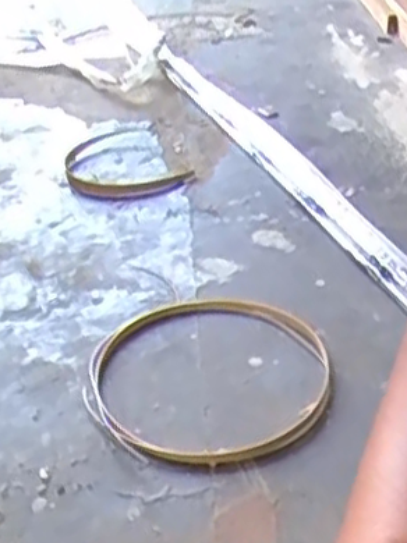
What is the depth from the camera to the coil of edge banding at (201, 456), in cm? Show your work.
Opposite edges: (82, 390), (332, 388)
Real span across the view ≈ 26.1 cm
Span in pixels = √((332 − 82)² + (390 − 388)²) = 250 px
Focal length ≈ 870 px
Distance from the camera = focal length × real span ÷ span in pixels = 870 × 26.1 ÷ 250 = 90.8 cm
